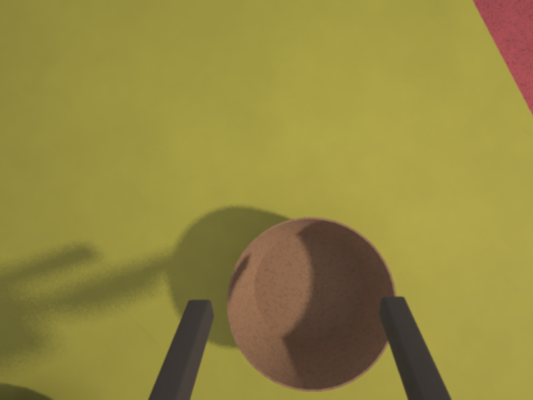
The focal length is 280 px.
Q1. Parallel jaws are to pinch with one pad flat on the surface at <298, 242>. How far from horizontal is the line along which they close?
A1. 90 deg

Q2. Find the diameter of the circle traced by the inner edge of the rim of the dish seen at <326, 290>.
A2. 10 centimetres

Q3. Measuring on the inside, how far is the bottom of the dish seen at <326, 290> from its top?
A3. 4 centimetres

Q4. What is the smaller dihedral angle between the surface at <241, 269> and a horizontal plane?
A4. 80 deg

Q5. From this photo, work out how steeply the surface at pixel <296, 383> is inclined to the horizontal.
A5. 85 deg

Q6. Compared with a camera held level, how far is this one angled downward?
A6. 82 deg

